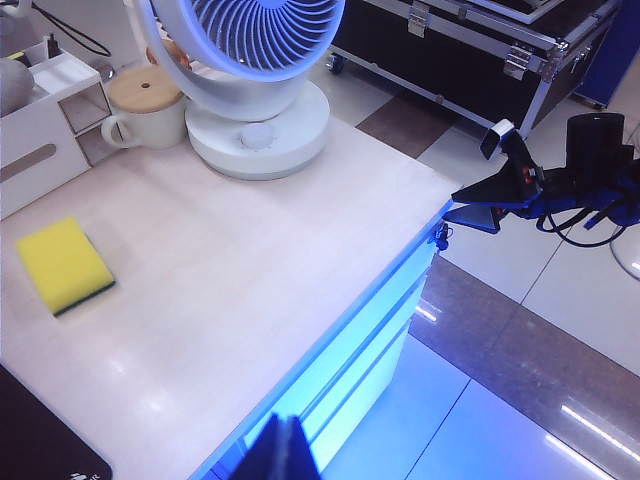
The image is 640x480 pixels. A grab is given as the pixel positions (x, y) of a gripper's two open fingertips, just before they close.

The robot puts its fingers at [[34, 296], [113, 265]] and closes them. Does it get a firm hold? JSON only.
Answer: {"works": true}

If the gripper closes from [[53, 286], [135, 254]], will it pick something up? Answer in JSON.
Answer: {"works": false, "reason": "finger_hits_object"}

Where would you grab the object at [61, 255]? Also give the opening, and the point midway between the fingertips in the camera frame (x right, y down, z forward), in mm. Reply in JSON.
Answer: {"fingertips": [[27, 289], [106, 249]], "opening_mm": 90, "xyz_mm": [-297, 31, 520]}

